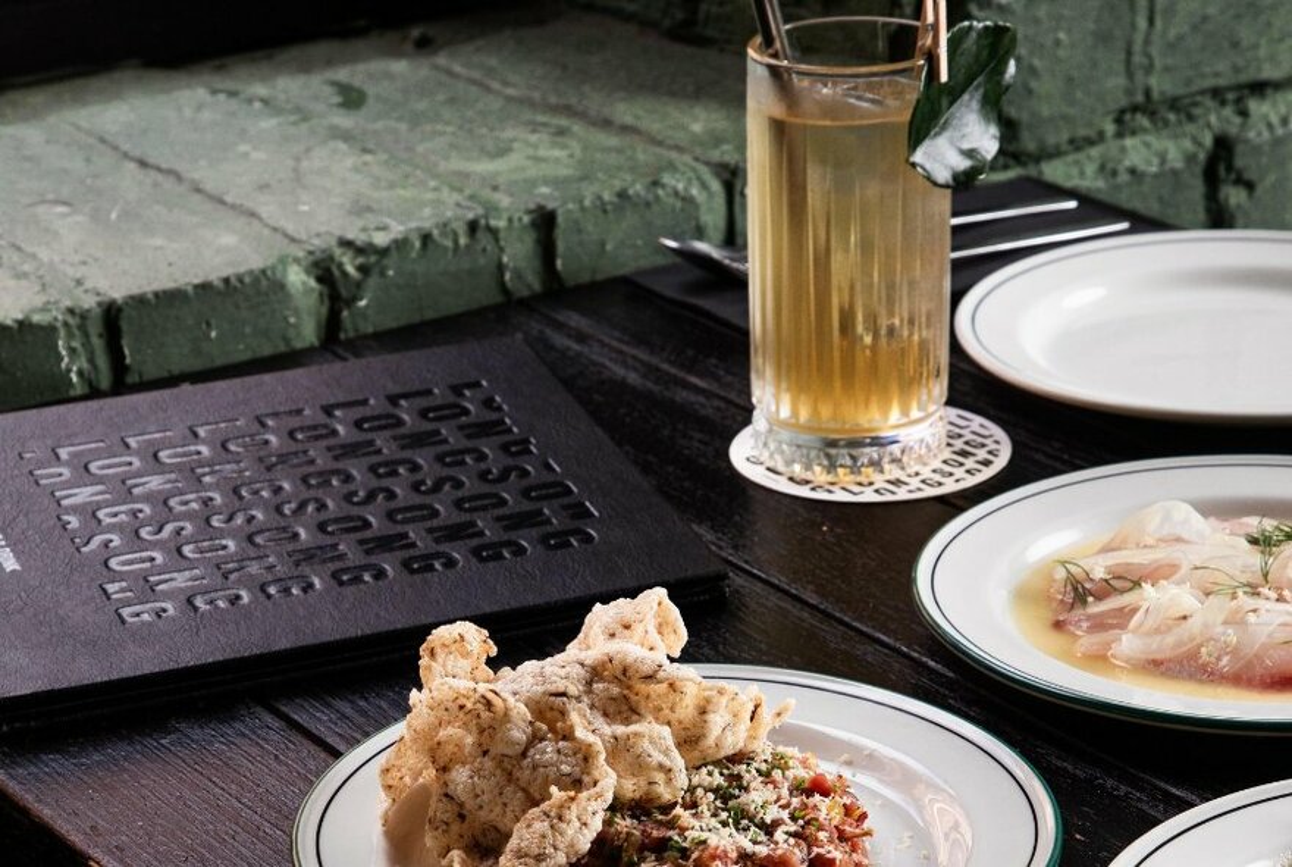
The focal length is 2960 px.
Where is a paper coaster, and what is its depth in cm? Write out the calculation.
Pixel: (921, 484)
Edge pixels: (742, 475), (1012, 451)
Size in the image = sqrt((1012 - 742)^2 + (475 - 451)^2) = 271 px
Real size: about 9.4 cm
Distance = focal length * real size / size in the image = 2960 * 9.4 / 271 = 102.7 cm
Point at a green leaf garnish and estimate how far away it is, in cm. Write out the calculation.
Pixel: (962, 105)
Edge pixels: (935, 184), (993, 21)
Size in the image = sqrt((993 - 935)^2 + (184 - 21)^2) = 173 px
Real size: about 5.5 cm
Distance = focal length * real size / size in the image = 2960 * 5.5 / 173 = 94.1 cm
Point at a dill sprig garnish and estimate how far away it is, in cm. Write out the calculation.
Pixel: (1088, 581)
Edge pixels: (1063, 581), (1141, 585)
Size in the image = sqrt((1141 - 1063)^2 + (585 - 581)^2) = 78 px
Real size: about 2.4 cm
Distance = focal length * real size / size in the image = 2960 * 2.4 / 78 = 91.1 cm
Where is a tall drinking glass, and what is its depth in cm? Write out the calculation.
Pixel: (844, 256)
Edge pixels: (836, 18), (853, 476)
Size in the image = sqrt((853 - 836)^2 + (476 - 18)^2) = 458 px
Real size: about 15.4 cm
Distance = focal length * real size / size in the image = 2960 * 15.4 / 458 = 99.5 cm
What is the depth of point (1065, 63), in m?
1.485
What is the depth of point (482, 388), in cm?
109.1
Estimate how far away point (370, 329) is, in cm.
123.6
